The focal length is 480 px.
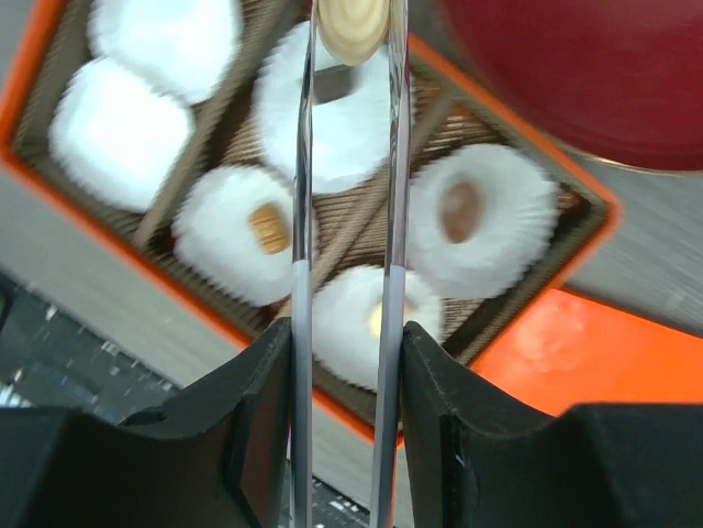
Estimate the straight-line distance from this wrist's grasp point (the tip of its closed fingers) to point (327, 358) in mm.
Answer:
188

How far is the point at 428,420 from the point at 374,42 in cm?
15.4

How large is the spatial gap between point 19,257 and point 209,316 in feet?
0.654

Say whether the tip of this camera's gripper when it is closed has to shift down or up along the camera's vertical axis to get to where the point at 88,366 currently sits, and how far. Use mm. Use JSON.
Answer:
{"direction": "down", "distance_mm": 66}

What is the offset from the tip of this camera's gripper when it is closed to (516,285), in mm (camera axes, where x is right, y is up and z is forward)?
(99, 7, 129)

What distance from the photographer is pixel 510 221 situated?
0.963ft

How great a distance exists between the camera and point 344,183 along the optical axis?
11.62 inches

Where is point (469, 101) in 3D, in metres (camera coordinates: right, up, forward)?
(0.060, 0.082, 0.242)

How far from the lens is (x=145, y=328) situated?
376 millimetres

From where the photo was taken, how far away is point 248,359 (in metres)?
0.106

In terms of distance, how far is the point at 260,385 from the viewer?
0.091 metres

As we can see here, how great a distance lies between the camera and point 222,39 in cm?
29.3

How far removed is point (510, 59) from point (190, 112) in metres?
0.201

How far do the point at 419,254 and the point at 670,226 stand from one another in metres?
0.152

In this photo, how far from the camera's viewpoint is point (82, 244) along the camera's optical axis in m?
0.366

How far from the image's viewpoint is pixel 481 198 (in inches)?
11.23

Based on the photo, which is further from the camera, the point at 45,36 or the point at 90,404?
the point at 90,404

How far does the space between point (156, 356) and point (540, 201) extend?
30.8 cm

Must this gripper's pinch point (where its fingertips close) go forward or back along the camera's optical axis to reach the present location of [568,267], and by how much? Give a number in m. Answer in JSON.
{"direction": "forward", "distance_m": 0.100}

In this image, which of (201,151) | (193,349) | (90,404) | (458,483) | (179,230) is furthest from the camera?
(90,404)

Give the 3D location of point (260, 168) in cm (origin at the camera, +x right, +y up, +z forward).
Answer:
(-5.8, 6.0, 30.3)

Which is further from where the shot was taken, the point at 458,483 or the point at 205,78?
the point at 205,78

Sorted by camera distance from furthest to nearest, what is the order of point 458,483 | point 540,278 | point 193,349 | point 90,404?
1. point 90,404
2. point 193,349
3. point 540,278
4. point 458,483

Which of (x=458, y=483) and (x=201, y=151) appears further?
(x=201, y=151)

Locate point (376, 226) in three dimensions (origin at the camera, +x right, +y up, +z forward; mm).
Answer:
(16, 24, 306)

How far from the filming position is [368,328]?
329 millimetres

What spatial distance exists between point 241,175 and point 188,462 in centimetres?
27.4
